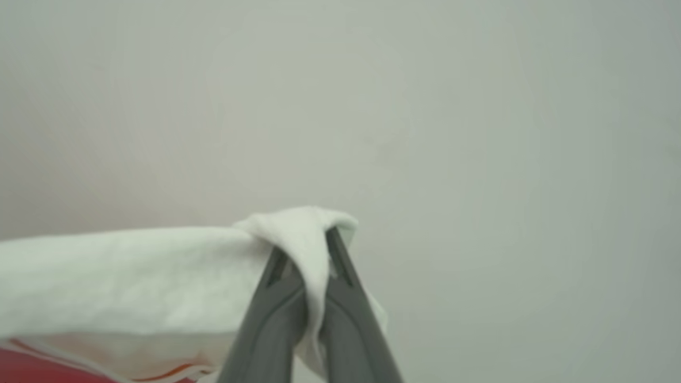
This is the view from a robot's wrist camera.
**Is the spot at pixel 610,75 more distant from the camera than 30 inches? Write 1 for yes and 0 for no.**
0

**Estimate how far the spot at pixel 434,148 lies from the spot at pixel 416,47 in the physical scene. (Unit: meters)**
~0.085 meters

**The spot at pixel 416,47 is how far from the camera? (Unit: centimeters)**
I'd say 32.8 centimeters.

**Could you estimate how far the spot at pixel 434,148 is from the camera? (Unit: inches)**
Somewhere near 13.7 inches.

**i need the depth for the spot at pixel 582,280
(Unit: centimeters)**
It's about 37.3 centimeters away.

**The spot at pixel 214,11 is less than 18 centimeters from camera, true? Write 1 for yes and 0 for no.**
0

